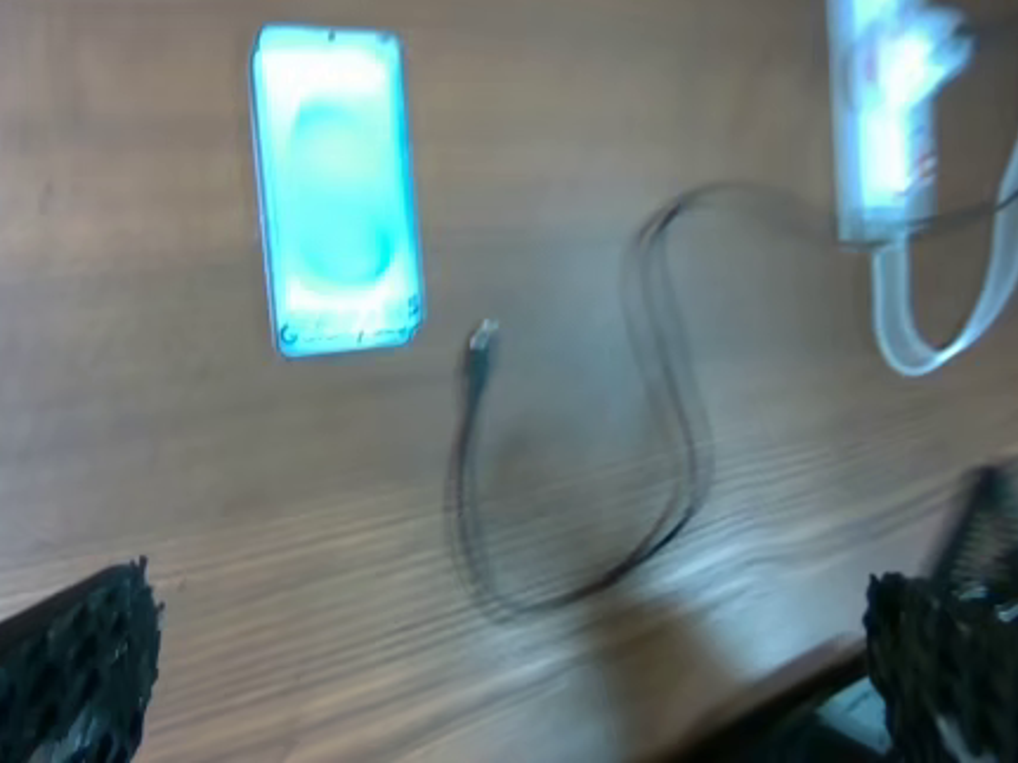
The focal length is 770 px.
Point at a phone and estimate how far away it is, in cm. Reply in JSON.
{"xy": [329, 88], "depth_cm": 36.3}
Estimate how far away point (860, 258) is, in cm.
56.6
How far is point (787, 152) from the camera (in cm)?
52.4
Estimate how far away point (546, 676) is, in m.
0.444
